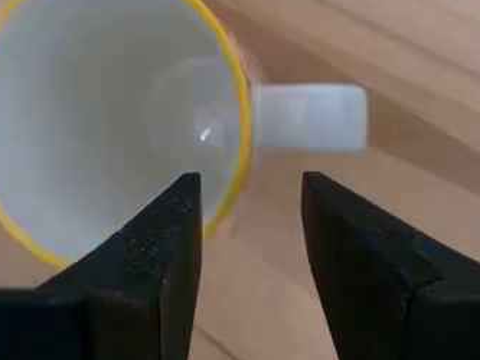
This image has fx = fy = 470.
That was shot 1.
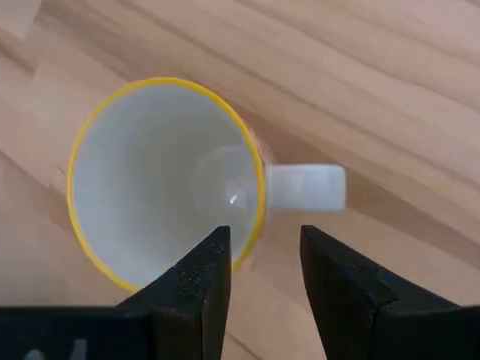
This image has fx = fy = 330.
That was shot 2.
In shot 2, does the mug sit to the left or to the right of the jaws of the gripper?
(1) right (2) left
2
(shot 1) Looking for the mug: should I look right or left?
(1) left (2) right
1
